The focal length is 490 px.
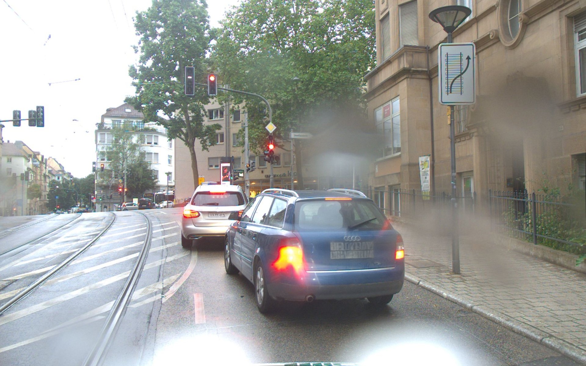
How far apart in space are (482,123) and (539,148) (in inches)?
86.6

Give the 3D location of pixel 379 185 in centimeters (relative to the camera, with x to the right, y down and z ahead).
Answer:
(344, 22, 2066)

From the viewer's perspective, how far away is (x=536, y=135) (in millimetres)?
12123

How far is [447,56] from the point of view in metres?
8.35

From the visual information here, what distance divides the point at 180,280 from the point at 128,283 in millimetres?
795

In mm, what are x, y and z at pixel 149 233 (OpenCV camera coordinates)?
(-4644, 1585, 15441)

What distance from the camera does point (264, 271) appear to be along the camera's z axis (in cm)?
606

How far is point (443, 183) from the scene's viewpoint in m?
17.5

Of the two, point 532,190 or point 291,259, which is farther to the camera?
point 532,190

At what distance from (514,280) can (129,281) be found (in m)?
6.02

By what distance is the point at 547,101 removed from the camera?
40.1ft

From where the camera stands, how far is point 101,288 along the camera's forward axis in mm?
7446

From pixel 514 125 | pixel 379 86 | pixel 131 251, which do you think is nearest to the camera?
pixel 131 251

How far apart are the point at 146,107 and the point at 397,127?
1346 inches

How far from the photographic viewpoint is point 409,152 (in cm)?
1795

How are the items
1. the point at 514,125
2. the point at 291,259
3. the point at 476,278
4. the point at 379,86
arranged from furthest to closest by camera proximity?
1. the point at 379,86
2. the point at 514,125
3. the point at 476,278
4. the point at 291,259

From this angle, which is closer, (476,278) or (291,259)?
(291,259)

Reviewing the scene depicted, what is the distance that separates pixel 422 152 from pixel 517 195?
6307 millimetres

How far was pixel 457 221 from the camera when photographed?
16.5 meters

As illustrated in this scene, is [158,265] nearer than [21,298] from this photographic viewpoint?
No

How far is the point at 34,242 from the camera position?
13886 mm

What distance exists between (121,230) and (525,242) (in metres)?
12.4

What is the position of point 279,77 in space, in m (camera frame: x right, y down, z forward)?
(-1.65, -8.54, 43.20)
